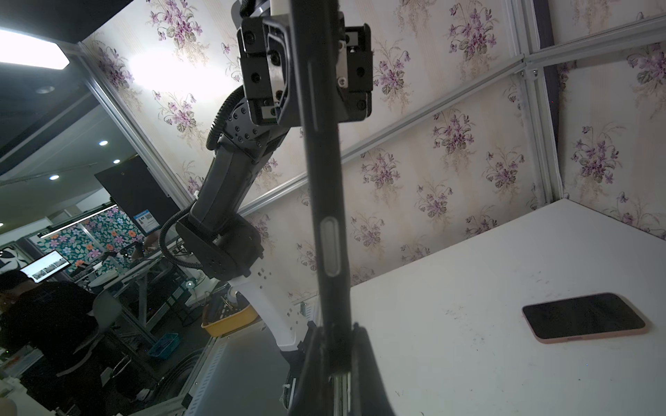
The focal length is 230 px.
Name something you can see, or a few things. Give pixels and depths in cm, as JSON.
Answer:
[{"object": "pink case", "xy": [584, 316], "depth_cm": 41.8}]

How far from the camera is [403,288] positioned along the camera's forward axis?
690mm

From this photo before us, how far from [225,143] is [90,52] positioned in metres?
0.666

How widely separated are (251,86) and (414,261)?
708mm

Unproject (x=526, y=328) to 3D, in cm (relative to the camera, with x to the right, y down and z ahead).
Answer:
(37.2, 22.1, 45.5)

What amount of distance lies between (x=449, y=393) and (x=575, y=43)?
2.224ft

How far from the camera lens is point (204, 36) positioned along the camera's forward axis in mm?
603

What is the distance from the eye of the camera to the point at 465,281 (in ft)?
1.999

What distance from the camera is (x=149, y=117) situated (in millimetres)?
672

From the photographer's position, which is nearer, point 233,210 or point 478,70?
point 233,210

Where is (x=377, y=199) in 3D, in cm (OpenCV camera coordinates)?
(13.8, -2.3, 76.3)

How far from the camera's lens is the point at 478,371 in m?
0.435

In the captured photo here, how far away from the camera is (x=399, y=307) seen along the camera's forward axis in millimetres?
640

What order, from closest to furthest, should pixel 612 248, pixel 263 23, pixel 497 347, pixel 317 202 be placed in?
pixel 317 202
pixel 263 23
pixel 497 347
pixel 612 248

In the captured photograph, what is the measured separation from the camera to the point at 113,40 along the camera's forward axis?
609 millimetres

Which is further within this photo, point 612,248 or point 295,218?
point 295,218

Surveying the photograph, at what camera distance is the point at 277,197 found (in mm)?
719

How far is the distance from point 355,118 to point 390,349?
0.535 meters
